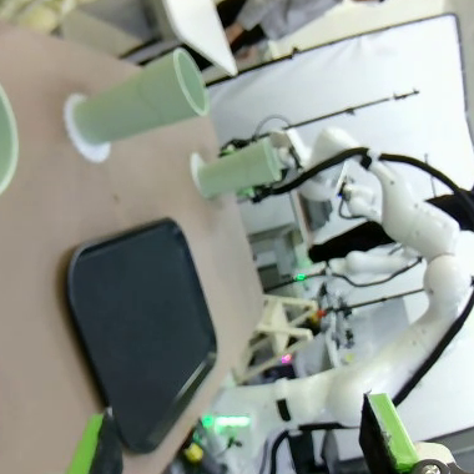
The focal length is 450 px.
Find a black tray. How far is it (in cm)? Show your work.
Pixel: (141, 322)
Edge pixels: (114, 235), (175, 422)
Size in the image = sqrt((175 - 114)^2 + (422 - 235)^2) = 197 px
Actual size ≈ 26.4 cm
Depth = focal length * actual size / size in the image = 450 * 26.4 / 197 = 60.3 cm
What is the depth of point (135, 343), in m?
0.575
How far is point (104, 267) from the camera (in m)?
0.553
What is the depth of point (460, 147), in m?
2.583
